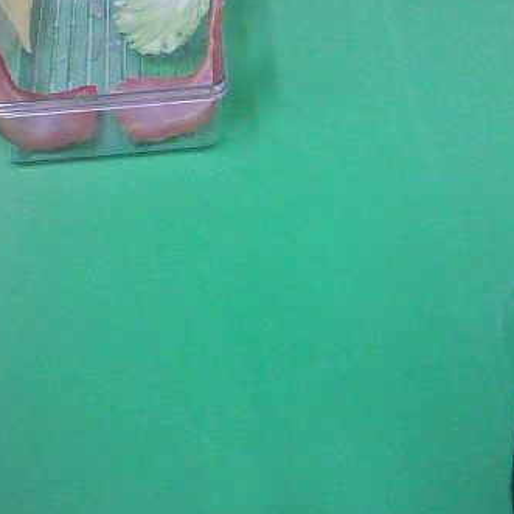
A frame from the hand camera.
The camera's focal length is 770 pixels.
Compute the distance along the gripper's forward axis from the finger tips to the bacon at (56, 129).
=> The bacon at (56, 129) is 31.5 centimeters ahead.
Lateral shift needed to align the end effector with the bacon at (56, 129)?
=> 7.6 centimeters left or so.
